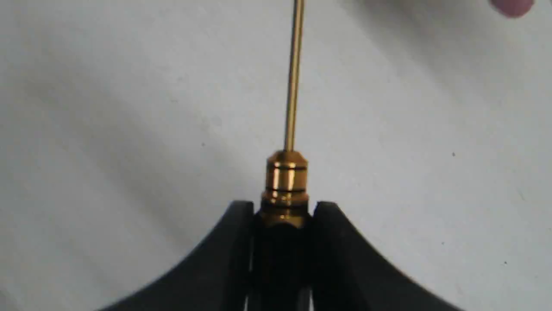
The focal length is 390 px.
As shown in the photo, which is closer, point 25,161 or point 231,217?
point 231,217

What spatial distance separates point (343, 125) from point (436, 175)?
6.8 cm

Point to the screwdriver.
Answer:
[286, 182]

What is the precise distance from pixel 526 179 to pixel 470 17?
0.112m

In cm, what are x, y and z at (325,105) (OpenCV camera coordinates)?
(3.2, -2.6, 24.7)

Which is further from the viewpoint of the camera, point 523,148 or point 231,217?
point 523,148

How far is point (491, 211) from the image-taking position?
25.1 centimetres

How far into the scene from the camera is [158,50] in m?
0.241

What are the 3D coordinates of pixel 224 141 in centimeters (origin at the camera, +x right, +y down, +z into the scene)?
(-3.2, -0.3, 24.2)

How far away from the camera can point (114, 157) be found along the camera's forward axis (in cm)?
23.7

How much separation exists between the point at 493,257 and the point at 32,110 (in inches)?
11.90

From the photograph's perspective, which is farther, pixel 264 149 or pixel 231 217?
pixel 264 149

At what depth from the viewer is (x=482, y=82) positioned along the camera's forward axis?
25.3 centimetres

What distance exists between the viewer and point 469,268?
0.249 m

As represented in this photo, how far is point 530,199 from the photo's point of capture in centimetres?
25.3

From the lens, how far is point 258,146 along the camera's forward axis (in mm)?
243

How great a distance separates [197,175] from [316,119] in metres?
0.083

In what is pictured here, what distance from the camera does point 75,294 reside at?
0.234 meters
